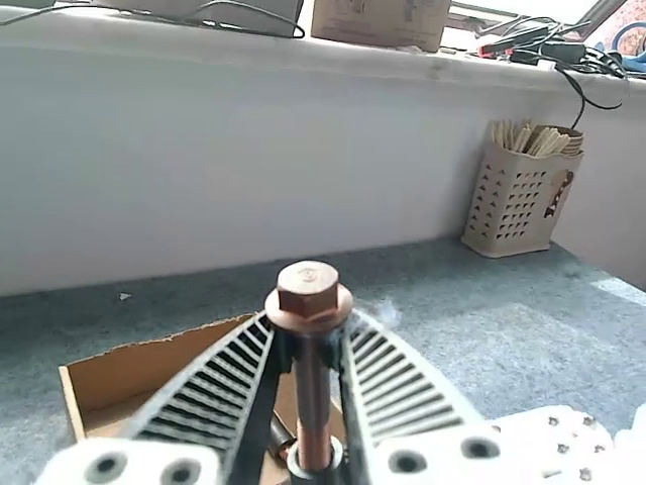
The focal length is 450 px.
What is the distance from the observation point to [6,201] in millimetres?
422

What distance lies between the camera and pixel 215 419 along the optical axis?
0.088 metres

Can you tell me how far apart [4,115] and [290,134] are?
0.268m

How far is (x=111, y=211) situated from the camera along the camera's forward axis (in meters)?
0.468

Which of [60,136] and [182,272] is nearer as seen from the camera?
[60,136]

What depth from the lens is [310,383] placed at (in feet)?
0.406

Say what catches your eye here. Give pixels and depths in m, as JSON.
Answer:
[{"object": "copper bolt", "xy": [311, 388], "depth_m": 0.125}, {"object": "perforated basket", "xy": [517, 193], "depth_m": 0.637}]

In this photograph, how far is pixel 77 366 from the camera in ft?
1.039

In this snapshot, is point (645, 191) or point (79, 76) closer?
point (79, 76)

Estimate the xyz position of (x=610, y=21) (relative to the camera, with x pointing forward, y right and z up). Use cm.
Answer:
(117.5, 74.4, 57.0)

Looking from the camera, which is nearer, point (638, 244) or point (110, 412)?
point (110, 412)

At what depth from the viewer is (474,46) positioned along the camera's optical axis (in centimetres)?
66.7

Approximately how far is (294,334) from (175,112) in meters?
0.394

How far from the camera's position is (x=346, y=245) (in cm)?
63.1

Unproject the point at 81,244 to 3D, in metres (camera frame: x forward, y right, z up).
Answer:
(0.469, -0.248, -0.002)

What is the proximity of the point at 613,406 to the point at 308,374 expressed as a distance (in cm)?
42.2

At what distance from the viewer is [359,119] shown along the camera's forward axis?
54.9 centimetres

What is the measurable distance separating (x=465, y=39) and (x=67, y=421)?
1.073 meters
